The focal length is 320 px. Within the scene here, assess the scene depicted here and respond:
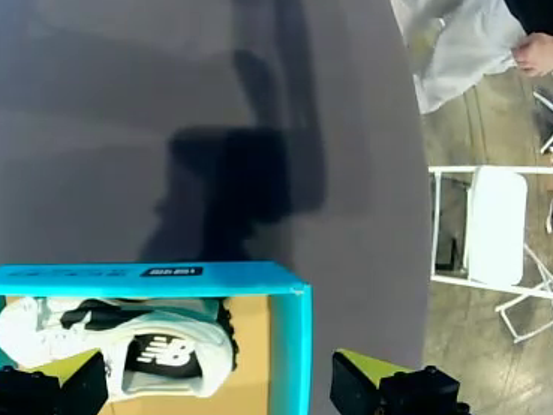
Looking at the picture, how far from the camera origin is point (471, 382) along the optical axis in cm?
136.7

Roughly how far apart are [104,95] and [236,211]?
0.23 m

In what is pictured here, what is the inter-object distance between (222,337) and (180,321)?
43 millimetres

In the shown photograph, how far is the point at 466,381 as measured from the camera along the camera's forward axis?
4.454ft

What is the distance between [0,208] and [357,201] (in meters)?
0.47

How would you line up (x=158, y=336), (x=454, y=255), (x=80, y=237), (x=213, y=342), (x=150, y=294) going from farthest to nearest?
(x=454, y=255) → (x=80, y=237) → (x=158, y=336) → (x=213, y=342) → (x=150, y=294)

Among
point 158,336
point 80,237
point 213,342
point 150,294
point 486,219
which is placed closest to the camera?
point 150,294

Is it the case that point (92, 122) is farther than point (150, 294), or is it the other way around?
point (92, 122)

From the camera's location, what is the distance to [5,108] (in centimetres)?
31.0

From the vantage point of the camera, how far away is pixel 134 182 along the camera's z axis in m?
0.34

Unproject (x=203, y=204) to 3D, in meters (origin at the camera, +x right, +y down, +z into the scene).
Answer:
(-0.084, -0.004, 0.359)

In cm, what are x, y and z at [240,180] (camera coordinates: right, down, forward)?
(-4.2, -3.2, 36.9)

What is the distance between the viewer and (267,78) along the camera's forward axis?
1.259ft

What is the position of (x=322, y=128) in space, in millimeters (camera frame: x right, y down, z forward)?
(61, -101, 394)

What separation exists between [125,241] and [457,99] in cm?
168.6

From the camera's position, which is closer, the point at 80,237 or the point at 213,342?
the point at 213,342

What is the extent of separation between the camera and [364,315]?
0.39 metres

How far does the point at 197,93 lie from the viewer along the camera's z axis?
1.198ft

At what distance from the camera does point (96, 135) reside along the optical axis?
33.8 centimetres

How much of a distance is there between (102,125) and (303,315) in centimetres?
31.8

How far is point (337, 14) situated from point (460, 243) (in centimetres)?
128.5

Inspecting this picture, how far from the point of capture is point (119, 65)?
347mm
